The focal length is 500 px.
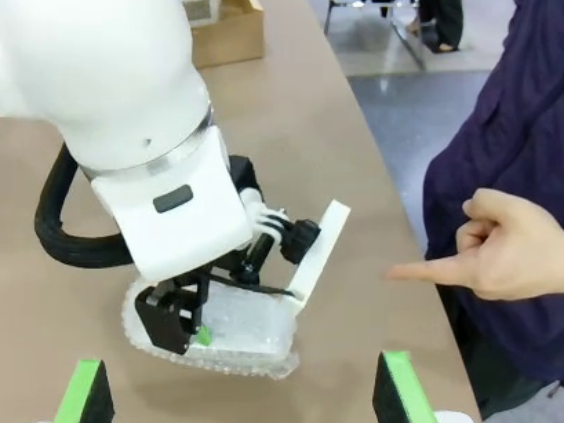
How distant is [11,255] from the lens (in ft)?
1.81

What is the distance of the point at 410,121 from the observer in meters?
2.09

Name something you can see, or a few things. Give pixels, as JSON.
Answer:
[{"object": "cardboard box", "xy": [228, 11]}]

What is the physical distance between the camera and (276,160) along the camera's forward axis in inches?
25.84

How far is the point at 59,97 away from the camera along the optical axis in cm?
21.1

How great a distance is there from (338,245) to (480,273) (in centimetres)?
22.7

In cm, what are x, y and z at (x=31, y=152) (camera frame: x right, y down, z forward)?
(-36.2, -8.9, 66.2)

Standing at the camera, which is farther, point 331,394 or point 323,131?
point 323,131

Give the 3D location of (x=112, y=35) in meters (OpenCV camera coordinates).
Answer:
(-0.071, -0.076, 0.197)

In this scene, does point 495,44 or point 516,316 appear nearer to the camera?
point 516,316

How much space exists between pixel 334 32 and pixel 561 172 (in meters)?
2.23

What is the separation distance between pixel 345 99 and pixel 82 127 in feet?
1.84

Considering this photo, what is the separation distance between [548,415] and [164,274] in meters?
1.46

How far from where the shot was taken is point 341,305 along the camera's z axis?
52.7cm

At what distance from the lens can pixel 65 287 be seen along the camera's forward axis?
1.731 ft

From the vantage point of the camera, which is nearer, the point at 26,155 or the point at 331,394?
the point at 331,394

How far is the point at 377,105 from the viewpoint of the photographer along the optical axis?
84.30 inches

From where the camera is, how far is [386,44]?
8.061ft
